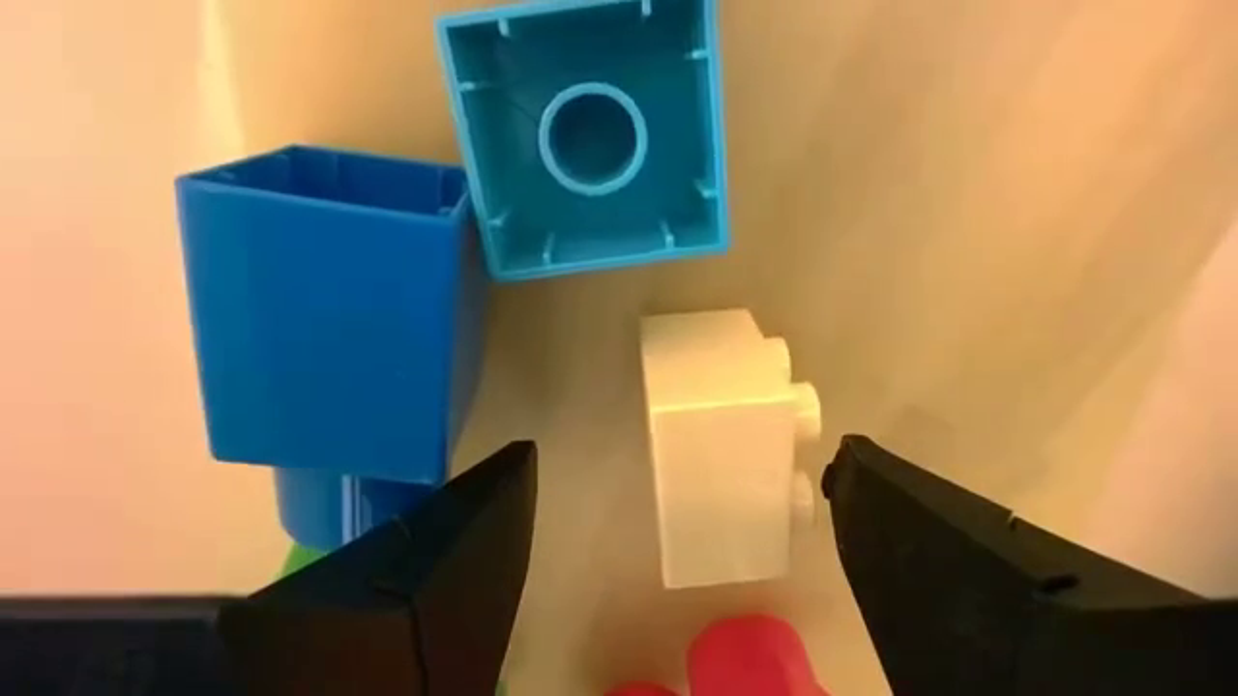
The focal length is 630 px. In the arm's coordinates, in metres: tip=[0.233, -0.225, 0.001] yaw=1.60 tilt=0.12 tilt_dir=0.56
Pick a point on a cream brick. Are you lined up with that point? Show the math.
Cream brick: pixel (720, 449)
Where the gripper would land: (682, 463)
Error right in the image ≈ 0.002 m
Error up in the image ≈ 0.015 m
Image right, in the arm's axes = (cos(yaw), sin(yaw)) = (cos(1.60), sin(1.60)) = (-0.029, 1.000)
Image up, in the arm's axes = (-sin(yaw), cos(yaw)) = (-1.000, -0.029)
Move = error right · image right + error up · image up = 0.002 · (-0.029, 1.000) + 0.015 · (-1.000, -0.029) = (-0.015, 0.002) m
New position = tip + move = (0.233, -0.225) + (-0.015, 0.002) = (0.218, -0.223) m
Length of the move = √((-0.015)² + 0.002²) = 0.015 m
Lined up (within 0.02 m)? 0.015 < 0.02, so yes
